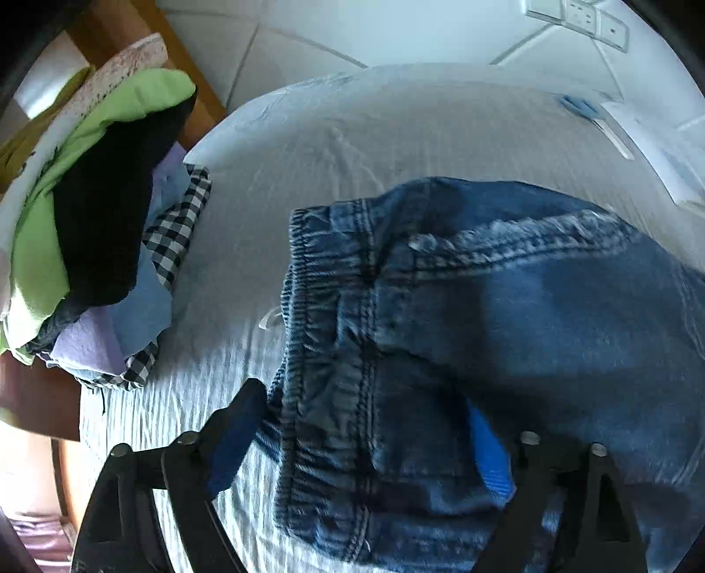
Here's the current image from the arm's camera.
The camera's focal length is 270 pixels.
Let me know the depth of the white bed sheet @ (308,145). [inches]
approx. 8.6 in
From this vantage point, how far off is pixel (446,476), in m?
approx. 0.086 m
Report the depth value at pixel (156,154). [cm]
approx. 12.9 cm
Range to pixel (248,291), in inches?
approx. 6.7 in
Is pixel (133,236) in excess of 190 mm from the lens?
no
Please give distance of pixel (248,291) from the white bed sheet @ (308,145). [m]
approx. 0.151 m
